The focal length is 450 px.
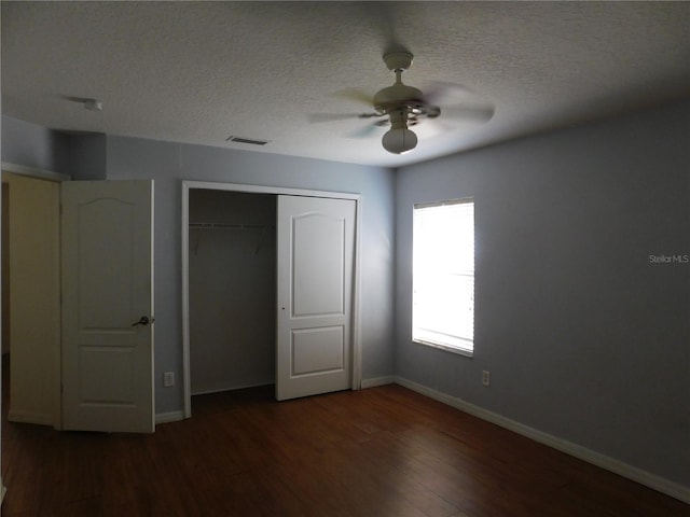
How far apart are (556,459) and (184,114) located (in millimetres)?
3608

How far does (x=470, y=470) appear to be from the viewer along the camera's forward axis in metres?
3.09

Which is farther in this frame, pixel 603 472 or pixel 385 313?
pixel 385 313

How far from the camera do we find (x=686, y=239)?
2.72 meters

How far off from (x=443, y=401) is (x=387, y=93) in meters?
3.22

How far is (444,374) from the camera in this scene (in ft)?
14.7

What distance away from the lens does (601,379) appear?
3166 mm

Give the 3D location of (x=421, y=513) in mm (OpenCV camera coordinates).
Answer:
(437, 1465, 2586)

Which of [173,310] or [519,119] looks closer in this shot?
[519,119]

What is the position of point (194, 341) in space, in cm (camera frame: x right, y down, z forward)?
(-159, 88, 476)

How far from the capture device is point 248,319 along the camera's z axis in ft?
16.5

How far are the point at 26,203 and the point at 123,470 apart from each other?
8.03ft

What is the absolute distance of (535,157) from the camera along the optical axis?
361 cm

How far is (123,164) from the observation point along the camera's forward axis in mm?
3764

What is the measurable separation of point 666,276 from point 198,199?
411cm

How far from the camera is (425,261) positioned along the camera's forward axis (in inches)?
187

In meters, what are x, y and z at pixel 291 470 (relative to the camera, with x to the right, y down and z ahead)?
(-0.37, 1.45, 3.08)

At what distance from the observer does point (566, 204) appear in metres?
3.38

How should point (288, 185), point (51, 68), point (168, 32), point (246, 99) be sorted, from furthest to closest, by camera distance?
point (288, 185) > point (246, 99) > point (51, 68) > point (168, 32)

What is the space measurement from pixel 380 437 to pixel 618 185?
256cm

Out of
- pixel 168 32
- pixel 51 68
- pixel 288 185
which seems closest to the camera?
pixel 168 32

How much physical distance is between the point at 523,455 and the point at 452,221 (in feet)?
7.02
